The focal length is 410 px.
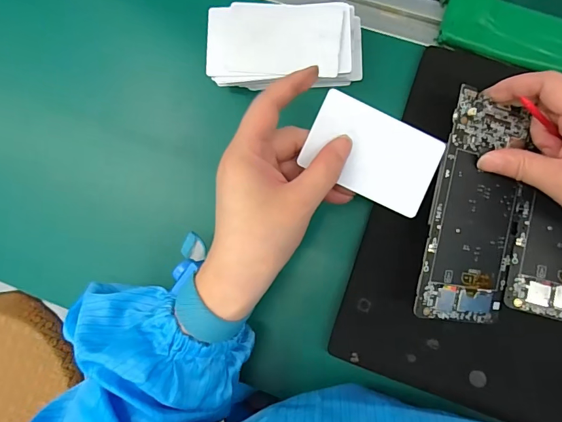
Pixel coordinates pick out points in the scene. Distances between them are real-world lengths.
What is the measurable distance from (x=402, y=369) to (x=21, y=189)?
456 millimetres

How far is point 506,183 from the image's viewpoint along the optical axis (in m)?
0.287

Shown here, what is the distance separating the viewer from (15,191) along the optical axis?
48.7 cm

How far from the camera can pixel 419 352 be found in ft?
1.000

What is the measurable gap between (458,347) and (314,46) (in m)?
0.245

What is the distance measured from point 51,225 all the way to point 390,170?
1.414 ft

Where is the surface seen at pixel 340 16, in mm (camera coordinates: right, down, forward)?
(45, -145, 298)

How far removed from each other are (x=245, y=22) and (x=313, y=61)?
6.1 cm

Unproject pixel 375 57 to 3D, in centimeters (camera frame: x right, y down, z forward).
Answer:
(7.9, -12.7, 33.1)

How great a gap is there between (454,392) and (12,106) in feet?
1.707

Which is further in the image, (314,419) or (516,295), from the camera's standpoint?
(516,295)

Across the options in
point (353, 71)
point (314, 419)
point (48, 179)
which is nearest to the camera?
point (314, 419)

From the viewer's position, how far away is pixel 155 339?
0.251 metres

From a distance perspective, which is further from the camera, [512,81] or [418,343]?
[418,343]

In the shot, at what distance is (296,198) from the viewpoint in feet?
0.785

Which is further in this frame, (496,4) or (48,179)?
(48,179)

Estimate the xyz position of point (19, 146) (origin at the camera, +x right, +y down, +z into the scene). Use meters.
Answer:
(-0.301, -0.075, 0.485)

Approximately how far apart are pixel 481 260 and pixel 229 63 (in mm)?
231

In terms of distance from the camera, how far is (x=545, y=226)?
11.53 inches

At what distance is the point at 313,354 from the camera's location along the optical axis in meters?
0.324

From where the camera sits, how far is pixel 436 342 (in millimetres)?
304

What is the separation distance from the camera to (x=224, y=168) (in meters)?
0.241

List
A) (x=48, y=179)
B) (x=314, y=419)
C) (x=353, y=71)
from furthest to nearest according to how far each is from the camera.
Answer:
1. (x=48, y=179)
2. (x=353, y=71)
3. (x=314, y=419)
